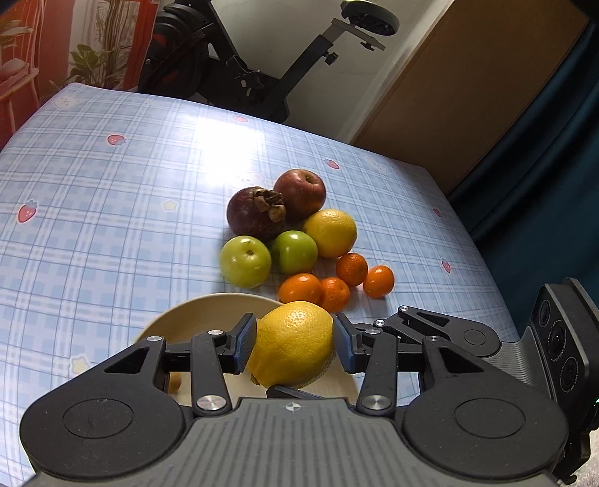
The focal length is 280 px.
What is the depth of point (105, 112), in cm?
32.0
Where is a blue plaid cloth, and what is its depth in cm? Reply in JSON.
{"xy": [117, 186], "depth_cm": 26.3}
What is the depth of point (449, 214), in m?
0.586
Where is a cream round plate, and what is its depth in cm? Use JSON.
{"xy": [213, 311], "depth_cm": 21.8}
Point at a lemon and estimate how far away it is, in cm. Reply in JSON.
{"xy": [294, 350], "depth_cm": 14.2}
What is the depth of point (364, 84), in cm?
107.2
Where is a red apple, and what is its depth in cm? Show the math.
Pixel: (302, 188)
Edge pixels: (291, 169), (310, 215)
Span in pixels = sqrt((310 - 291)**2 + (215 - 169)**2) = 50 px
Physical span ~ 5.7 cm
Depth = focal length * physical span / span in pixels = 280 * 5.7 / 50 = 31.9 cm
